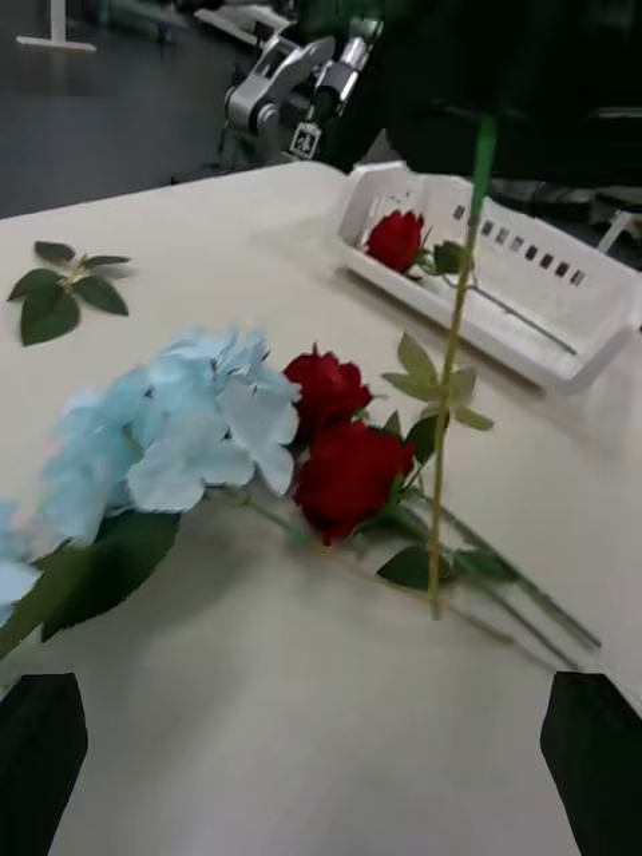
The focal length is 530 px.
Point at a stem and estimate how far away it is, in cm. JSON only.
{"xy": [487, 135], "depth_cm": 16.8}
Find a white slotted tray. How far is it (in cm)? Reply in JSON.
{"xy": [549, 308], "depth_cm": 77.1}
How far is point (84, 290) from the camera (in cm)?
47.0
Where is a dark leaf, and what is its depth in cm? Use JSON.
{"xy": [99, 292], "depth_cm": 47.5}
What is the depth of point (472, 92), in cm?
16.0
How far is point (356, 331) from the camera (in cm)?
58.2
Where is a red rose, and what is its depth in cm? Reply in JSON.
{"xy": [341, 479], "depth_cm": 33.5}
